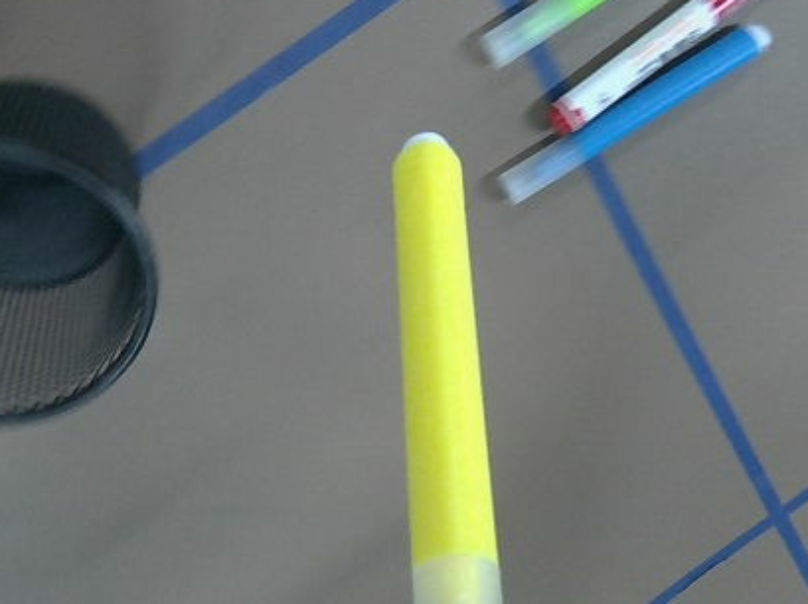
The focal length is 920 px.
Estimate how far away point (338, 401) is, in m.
0.43
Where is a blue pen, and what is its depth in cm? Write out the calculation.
Position in the image: (737, 44)
Edge pixels: (502, 190), (763, 29)
Span in the image = sqrt((763 - 502)^2 + (190 - 29)^2) = 307 px
Real span: about 14.5 cm
Distance = focal length * real span / span in the image = 920 * 14.5 / 307 = 43.5 cm
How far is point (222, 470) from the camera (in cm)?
42.7
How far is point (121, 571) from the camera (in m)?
0.43
